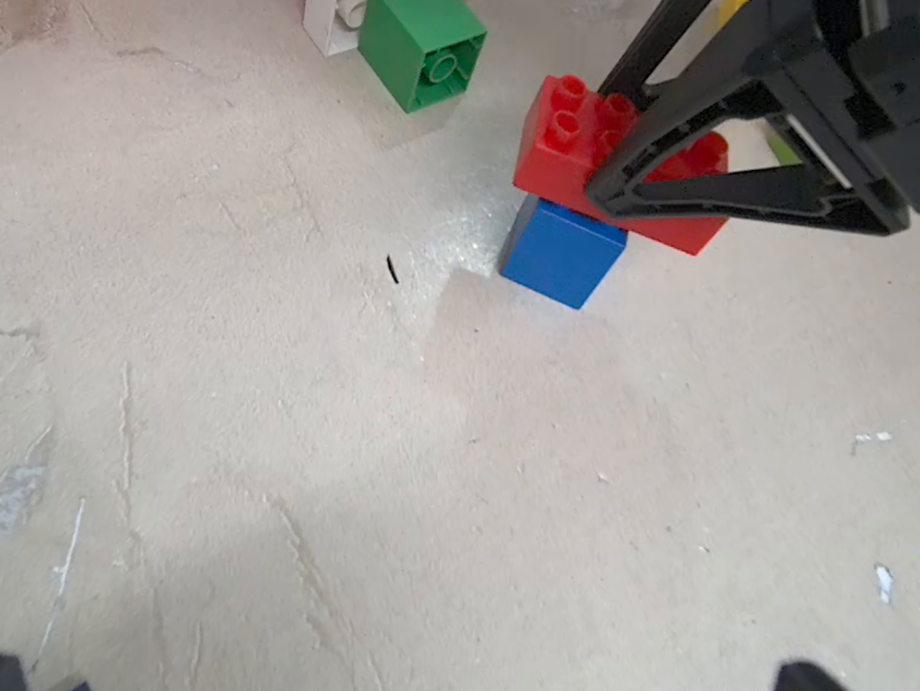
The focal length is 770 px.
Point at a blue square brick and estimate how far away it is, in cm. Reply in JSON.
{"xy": [562, 254], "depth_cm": 26.0}
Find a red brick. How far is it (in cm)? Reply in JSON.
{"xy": [569, 136], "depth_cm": 23.9}
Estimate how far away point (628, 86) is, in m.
0.25
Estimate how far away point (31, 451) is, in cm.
21.3
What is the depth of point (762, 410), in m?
0.27
